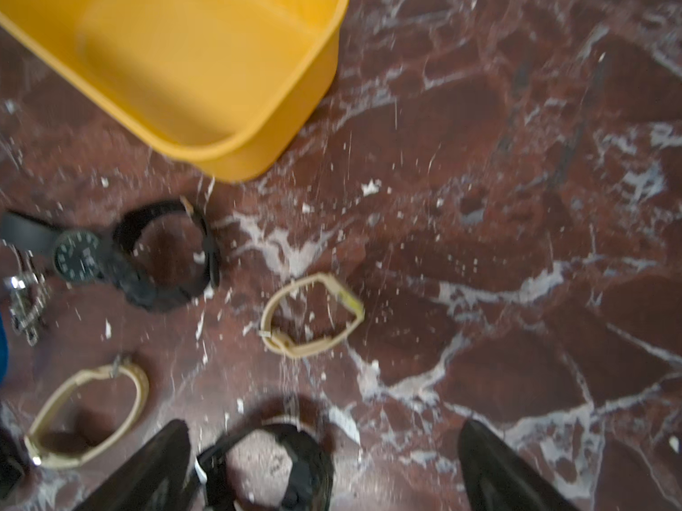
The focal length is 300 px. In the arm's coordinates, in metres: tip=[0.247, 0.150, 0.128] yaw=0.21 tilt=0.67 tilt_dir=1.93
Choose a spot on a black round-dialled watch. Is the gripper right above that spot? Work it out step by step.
Black round-dialled watch: at (76, 258)
Where the gripper would land: (344, 374)
Error right in the picture ≈ -0.205 m
Error up in the picture ≈ 0.078 m
Picture right, in the arm's axes = (cos(yaw), sin(yaw)) = (cos(0.21), sin(0.21)) = (0.978, 0.208)
Picture up, in the arm's axes = (-sin(yaw), cos(yaw)) = (-0.208, 0.978)
Move = error right * picture right + error up * picture up = -0.205 * (0.978, 0.208) + 0.078 * (-0.208, 0.978) = (-0.217, 0.034) m
New position = tip + move = (0.247, 0.150) + (-0.217, 0.034) = (0.030, 0.184) m
Length of the move = sqrt((-0.217)^2 + 0.034^2) = 0.220 m
Lined up (within 0.02 m)? 0.220 >= 0.02, so no
